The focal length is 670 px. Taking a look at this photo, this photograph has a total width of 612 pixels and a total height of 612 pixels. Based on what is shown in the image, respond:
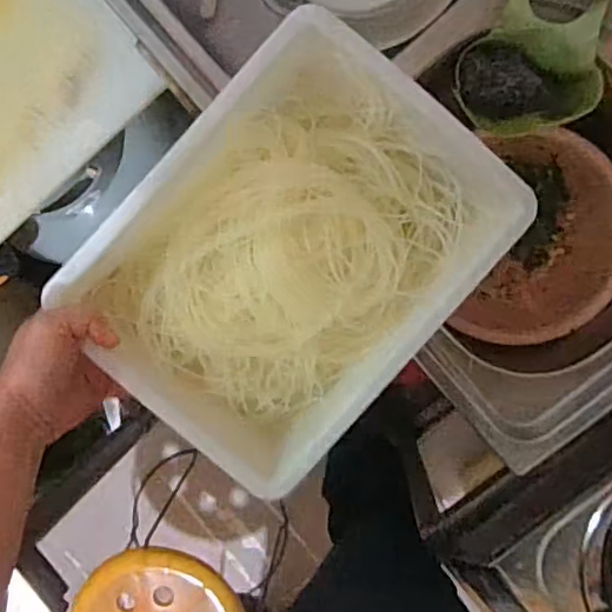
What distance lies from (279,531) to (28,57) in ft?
3.624

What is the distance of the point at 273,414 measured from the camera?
0.561 meters

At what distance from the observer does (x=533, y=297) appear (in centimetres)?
77.1

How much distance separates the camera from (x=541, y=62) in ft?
2.009

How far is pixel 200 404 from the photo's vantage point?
555 millimetres

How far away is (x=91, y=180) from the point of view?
81.1 centimetres

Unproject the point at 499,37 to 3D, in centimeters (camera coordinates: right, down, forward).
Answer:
(17.3, -24.4, 60.6)

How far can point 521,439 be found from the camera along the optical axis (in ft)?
2.062

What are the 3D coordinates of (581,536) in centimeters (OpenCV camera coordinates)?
(28.7, 24.1, 74.6)

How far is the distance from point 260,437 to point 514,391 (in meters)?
0.241

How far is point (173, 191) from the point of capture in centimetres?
54.9

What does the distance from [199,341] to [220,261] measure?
65 millimetres

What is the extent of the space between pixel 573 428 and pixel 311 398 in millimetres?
249

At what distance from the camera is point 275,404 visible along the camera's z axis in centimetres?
54.9

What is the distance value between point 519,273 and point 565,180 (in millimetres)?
111

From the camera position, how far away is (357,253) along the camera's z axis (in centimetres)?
52.6

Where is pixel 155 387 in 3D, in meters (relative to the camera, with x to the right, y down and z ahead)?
(-0.122, 0.065, 0.530)

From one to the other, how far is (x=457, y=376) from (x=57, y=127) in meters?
0.473
